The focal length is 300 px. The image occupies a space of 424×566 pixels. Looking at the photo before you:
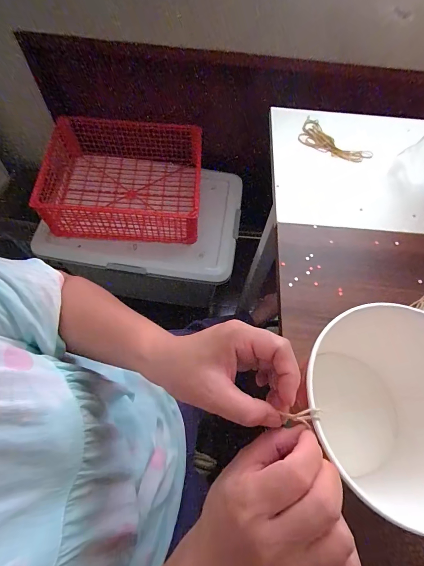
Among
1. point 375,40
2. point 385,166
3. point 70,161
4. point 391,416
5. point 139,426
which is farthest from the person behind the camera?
point 70,161

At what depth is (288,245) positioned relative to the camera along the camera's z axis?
1.470 ft

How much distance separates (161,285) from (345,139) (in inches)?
22.78

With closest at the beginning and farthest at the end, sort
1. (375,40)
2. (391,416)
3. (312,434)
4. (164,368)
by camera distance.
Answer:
(312,434) → (164,368) → (391,416) → (375,40)

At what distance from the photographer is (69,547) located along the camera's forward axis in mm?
235

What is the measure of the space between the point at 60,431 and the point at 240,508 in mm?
161

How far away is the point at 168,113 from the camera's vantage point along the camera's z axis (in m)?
0.88

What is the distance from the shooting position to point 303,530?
16.9 cm

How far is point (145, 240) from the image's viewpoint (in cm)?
92.1

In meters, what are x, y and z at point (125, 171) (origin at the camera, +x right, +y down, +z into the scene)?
(-0.301, -0.389, 1.030)

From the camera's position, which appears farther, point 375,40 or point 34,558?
point 375,40

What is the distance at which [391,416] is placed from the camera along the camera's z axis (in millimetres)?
322

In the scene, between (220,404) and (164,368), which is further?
(164,368)

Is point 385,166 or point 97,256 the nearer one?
point 385,166

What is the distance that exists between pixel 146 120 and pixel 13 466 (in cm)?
94.0

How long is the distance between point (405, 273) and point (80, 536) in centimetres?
49.4

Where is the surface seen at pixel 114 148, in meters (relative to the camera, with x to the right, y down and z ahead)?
(-0.339, -0.466, 1.027)

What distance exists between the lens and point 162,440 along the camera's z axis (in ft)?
1.41

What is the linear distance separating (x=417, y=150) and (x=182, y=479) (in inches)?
25.79

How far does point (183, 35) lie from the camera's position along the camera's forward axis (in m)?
0.76

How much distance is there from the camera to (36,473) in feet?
0.76

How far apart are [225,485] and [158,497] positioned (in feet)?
0.83

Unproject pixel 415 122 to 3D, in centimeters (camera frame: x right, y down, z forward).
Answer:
(41.3, -32.6, 60.2)
